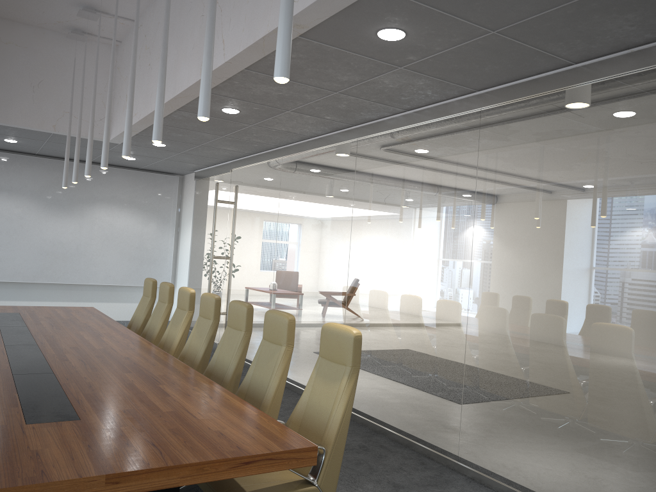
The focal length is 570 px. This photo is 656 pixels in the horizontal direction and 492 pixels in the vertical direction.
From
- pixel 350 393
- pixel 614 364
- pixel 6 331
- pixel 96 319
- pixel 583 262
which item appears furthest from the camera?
pixel 96 319

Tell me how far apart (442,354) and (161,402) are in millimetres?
2884

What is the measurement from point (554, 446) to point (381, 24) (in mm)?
3400

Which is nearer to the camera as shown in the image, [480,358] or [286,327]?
[286,327]

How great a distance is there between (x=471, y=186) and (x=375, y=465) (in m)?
2.72

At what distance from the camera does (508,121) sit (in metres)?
4.98

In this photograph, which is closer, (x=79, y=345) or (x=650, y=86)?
(x=650, y=86)

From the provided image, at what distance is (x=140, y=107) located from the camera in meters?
7.44

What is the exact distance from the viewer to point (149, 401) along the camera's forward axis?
3547mm

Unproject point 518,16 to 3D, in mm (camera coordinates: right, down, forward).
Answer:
(1225, -1476, 3652)

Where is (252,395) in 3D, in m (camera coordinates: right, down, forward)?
(-0.61, 1.21, 4.58)

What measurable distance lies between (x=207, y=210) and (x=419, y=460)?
727 centimetres

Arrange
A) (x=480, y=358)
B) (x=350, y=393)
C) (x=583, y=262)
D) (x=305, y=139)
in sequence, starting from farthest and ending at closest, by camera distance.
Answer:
(x=305, y=139), (x=480, y=358), (x=583, y=262), (x=350, y=393)

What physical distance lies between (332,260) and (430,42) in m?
3.56

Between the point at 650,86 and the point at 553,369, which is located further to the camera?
the point at 553,369

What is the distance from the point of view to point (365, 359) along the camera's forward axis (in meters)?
6.51

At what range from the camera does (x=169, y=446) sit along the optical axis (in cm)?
277

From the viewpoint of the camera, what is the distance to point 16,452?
255cm

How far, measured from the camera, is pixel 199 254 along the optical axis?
11498mm

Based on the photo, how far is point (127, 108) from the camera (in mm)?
5029

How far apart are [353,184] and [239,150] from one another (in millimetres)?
2930

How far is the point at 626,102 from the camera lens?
4084mm

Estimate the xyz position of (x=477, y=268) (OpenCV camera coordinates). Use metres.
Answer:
(1.36, 0.21, 5.17)
